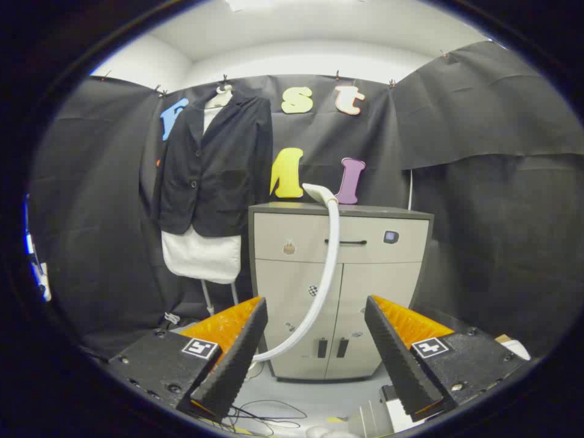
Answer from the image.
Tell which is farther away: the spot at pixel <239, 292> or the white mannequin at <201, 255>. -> The spot at pixel <239, 292>.
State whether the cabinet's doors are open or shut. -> They are shut.
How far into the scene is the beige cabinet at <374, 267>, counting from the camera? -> 0.519 m.
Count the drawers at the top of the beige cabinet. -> There is one drawer at the top of the cabinet.
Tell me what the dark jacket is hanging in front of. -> The dark jacket is hanging in front of a black curtain.
